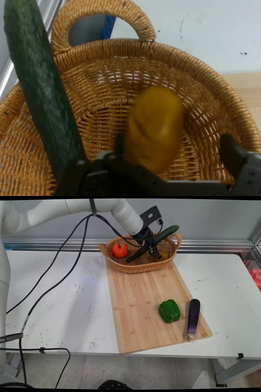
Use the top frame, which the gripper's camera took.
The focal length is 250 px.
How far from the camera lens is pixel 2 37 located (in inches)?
16.72

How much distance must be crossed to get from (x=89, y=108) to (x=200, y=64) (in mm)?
146

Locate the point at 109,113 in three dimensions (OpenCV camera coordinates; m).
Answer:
(-0.026, 0.020, 0.303)

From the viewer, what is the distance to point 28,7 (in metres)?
0.23

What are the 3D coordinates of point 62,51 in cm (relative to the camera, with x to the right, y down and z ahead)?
(-7.1, -4.8, 25.9)

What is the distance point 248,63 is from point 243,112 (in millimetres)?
132

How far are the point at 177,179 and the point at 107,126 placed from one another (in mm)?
99

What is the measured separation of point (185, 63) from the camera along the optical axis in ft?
0.79

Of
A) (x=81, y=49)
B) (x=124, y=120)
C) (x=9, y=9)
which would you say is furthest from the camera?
(x=124, y=120)

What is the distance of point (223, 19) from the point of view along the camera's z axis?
342 millimetres

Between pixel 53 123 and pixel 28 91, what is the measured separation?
0.125 feet

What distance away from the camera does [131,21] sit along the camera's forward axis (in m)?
0.23

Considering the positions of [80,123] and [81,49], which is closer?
[81,49]

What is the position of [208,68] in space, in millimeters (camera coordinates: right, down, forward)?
(71, -26, 227)

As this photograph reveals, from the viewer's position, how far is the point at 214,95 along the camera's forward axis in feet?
0.75

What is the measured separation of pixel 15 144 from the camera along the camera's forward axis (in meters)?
0.27

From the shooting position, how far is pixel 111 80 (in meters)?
0.30

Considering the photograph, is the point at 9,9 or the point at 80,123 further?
the point at 80,123

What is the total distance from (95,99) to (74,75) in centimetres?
4.1

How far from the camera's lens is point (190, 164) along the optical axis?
265 mm

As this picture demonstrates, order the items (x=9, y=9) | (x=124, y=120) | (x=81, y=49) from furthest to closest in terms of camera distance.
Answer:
(x=124, y=120) > (x=81, y=49) > (x=9, y=9)

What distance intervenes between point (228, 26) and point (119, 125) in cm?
19.9

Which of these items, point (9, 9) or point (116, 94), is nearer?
point (9, 9)
